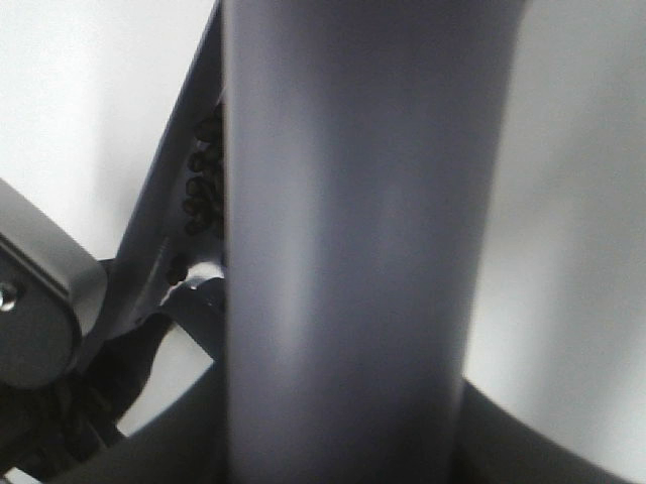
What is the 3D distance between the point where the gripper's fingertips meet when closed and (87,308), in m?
0.066

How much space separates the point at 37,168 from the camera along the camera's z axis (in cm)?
29.3

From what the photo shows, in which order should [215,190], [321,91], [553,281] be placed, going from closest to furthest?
[321,91], [553,281], [215,190]

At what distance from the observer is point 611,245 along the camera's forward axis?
163mm

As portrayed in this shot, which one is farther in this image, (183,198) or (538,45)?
(183,198)

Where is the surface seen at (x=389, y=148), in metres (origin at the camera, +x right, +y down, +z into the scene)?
(0.008, -0.009, 0.061)

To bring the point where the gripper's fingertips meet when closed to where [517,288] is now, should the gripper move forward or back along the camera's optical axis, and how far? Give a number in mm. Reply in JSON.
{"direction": "forward", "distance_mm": 59}

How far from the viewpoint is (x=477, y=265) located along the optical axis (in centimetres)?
18.1

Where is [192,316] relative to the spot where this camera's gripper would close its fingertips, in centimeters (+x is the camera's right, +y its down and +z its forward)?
(-5.9, 1.0, 10.8)

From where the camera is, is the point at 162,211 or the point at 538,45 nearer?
the point at 538,45

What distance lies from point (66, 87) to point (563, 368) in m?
0.265

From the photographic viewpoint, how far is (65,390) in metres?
0.184

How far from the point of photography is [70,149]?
0.276 meters

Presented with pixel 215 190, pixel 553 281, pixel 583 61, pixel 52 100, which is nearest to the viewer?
pixel 583 61

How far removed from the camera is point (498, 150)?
0.170 m

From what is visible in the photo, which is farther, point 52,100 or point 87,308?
point 52,100

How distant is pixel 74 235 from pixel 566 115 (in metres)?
0.260

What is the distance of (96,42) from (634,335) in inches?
10.19

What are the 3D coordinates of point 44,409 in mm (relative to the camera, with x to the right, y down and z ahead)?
(-97, 65, 178)

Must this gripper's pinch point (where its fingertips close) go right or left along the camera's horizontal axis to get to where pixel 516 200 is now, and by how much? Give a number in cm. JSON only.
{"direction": "right", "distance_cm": 6.5}

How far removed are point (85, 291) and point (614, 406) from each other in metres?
0.173

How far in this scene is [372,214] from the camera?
0.063 m

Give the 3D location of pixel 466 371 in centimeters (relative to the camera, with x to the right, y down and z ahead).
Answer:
(5.6, 5.7, 19.7)

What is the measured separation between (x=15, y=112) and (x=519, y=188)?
27.4 centimetres

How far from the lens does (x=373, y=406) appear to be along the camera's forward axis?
7.0 cm

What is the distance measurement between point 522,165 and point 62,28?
0.231 metres

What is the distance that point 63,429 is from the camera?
0.187 metres
